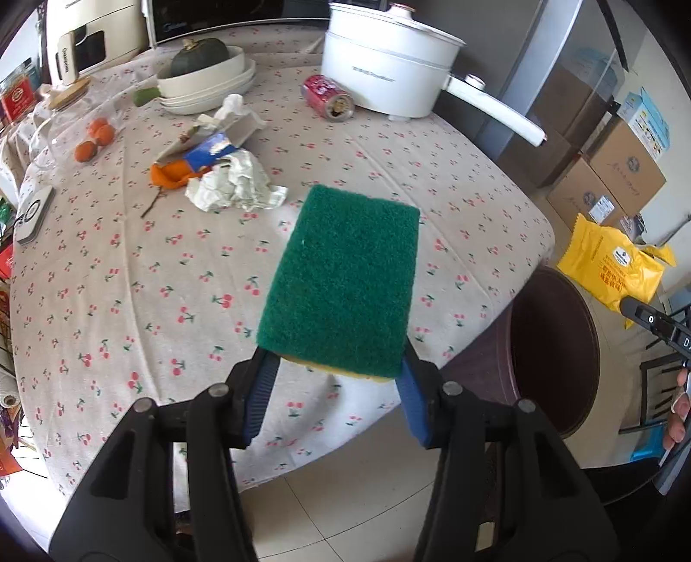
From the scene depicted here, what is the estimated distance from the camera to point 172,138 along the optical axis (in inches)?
11.43

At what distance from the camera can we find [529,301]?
36.7 centimetres

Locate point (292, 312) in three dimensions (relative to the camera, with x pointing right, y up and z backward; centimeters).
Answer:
(-1.6, -1.6, -10.1)

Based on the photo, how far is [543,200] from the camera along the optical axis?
89.0cm

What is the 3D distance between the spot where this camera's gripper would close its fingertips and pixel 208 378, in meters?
0.110

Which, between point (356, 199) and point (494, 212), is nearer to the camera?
point (356, 199)

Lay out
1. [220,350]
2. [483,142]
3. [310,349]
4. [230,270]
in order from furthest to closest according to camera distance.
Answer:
1. [483,142]
2. [230,270]
3. [220,350]
4. [310,349]

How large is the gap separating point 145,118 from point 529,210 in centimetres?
63.9

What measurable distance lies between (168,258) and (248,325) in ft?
0.332

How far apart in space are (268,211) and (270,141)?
0.110 m

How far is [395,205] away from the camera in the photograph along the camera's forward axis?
0.127m

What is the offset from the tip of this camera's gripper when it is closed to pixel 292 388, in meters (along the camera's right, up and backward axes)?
(-0.029, -0.046, -0.040)

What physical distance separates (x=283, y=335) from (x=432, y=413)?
2.37 inches

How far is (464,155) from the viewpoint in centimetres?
36.4

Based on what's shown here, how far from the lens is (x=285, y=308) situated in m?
0.102

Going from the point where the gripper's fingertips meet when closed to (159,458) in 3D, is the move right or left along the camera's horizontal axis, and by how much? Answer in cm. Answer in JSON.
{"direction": "left", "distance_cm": 5.2}

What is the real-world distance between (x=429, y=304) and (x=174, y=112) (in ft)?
1.434

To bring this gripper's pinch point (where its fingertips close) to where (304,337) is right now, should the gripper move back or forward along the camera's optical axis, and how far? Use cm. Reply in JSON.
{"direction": "back", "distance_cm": 3.3}

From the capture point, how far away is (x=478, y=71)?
0.390 metres

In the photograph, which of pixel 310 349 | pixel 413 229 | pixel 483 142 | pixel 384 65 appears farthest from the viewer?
pixel 483 142

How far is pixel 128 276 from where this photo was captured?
193mm

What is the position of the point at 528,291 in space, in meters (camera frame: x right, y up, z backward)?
(0.320, -0.032, -0.351)

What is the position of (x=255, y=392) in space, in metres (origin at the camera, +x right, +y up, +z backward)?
(-0.026, -0.040, -0.080)

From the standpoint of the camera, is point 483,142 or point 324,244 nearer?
point 324,244

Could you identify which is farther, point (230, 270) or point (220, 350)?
point (230, 270)

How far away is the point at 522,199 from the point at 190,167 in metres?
0.461

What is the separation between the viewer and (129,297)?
184mm
